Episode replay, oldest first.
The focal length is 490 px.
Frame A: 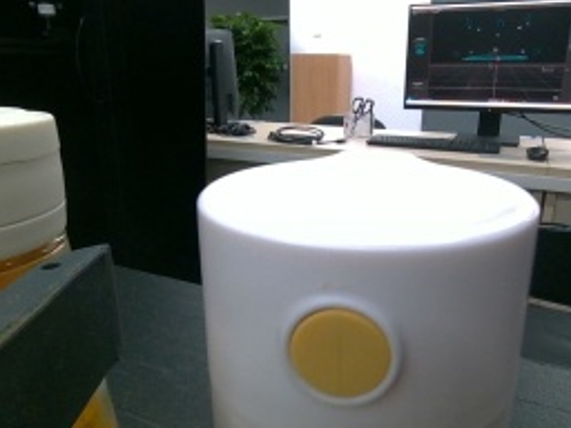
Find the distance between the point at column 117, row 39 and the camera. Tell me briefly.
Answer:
It's roughly 1.44m from the lens.
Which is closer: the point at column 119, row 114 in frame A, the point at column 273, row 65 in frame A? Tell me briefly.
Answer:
The point at column 119, row 114 in frame A is nearer the lens.
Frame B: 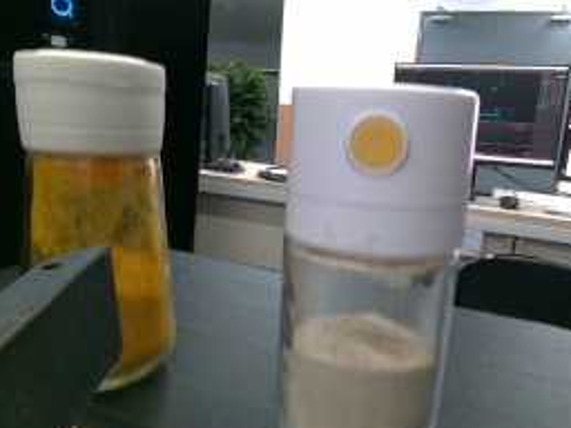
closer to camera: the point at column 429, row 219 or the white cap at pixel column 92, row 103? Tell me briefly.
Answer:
The point at column 429, row 219 is the nearer one.
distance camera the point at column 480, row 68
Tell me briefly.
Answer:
Its depth is about 1.70m.
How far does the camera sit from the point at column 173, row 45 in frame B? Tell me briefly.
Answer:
The camera is 1.50m from the point at column 173, row 45 in frame B.
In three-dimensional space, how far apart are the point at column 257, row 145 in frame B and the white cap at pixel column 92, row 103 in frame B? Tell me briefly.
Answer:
Roughly 4.35m in a straight line.
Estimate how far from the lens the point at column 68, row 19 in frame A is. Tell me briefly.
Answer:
It's roughly 1.48m from the lens.
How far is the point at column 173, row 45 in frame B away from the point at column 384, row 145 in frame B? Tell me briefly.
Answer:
Roughly 1.49m in a straight line.
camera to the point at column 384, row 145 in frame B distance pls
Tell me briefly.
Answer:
It's 0.14m away.
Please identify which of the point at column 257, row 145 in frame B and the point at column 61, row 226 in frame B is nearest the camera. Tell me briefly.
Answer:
The point at column 61, row 226 in frame B is nearer the lens.
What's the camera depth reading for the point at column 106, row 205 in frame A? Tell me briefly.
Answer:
Around 1.62m.
